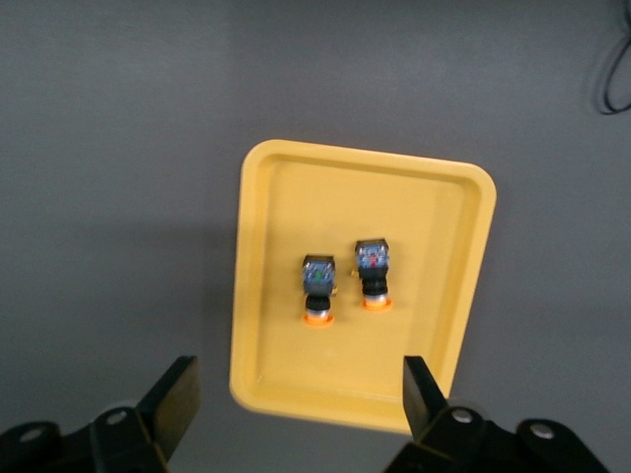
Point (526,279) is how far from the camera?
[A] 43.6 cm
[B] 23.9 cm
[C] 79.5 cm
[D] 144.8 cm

[A]

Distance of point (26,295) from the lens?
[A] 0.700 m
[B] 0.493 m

[B]

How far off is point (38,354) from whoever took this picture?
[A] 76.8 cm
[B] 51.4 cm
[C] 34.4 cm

[B]

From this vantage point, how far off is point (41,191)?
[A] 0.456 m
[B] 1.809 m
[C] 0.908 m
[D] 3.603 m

[A]

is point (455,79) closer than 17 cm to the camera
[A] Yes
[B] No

[B]

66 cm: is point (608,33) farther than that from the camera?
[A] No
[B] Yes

[A]

